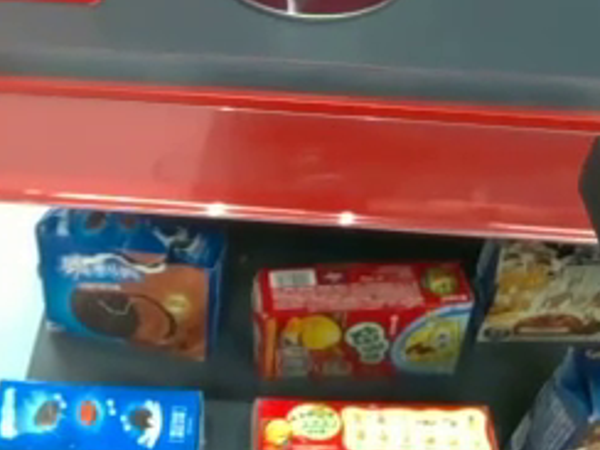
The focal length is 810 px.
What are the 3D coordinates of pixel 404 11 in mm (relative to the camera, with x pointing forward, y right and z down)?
(247, 31, -65)

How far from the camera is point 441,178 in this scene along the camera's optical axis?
23.9cm

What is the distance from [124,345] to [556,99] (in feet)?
1.391

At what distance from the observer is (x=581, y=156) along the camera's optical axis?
0.237 m

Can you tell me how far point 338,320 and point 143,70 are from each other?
335 millimetres

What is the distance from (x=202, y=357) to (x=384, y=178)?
1.233 ft

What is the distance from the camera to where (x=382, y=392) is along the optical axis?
1.891 ft

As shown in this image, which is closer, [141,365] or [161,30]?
[161,30]

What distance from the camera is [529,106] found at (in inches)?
9.27

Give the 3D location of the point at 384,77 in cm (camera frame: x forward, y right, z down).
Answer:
(23.1, 2.3, -4.2)

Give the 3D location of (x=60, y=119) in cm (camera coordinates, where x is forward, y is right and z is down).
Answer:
(23.0, -7.1, -3.1)

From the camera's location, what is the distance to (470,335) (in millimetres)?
607

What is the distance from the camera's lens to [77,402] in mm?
479

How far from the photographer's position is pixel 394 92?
0.233m

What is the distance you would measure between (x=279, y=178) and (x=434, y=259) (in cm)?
34.2

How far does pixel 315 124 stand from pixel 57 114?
75 millimetres

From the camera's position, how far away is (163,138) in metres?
0.232

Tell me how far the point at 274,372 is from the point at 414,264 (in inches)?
4.88

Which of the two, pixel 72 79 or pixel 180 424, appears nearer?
pixel 72 79

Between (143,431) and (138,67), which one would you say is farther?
(143,431)

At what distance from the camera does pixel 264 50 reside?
23.2 cm
